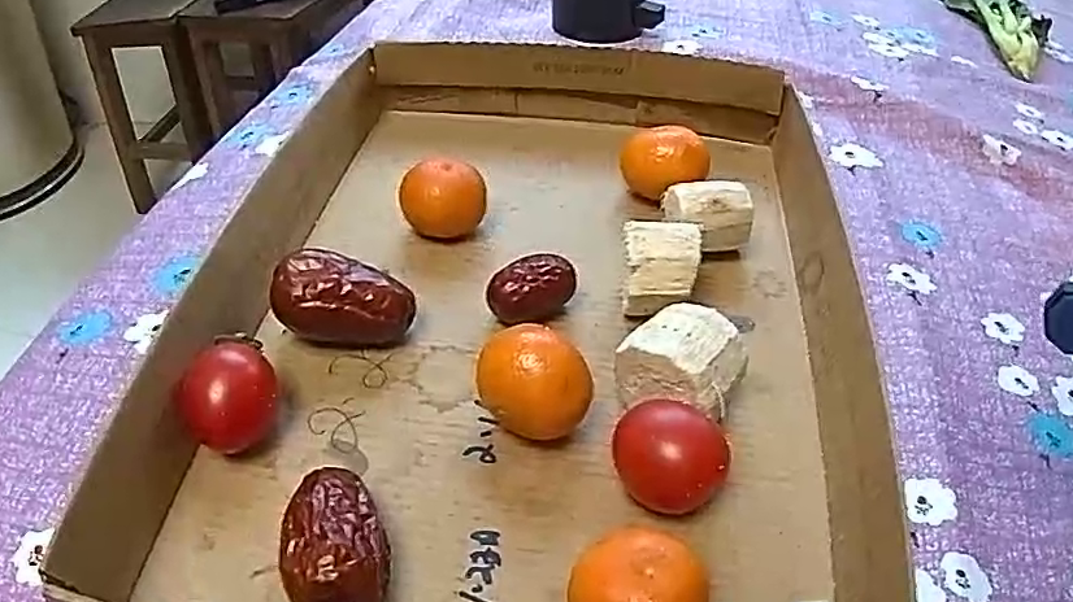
(1) If the picture were rotated 90 degrees to the right, would the orange seen at (641, 589) sit below or above the date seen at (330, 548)?
Solution: below
(2) Suppose the tomato seen at (669, 448) leans over sideways onto the date. Which side of the tomato seen at (669, 448) should be propped, right or left, camera's view?
Solution: left
(3) If you index the photo as a matrix with rows counted from the top, does the date sit in an earlier row than the tomato seen at (669, 448)?
Solution: no
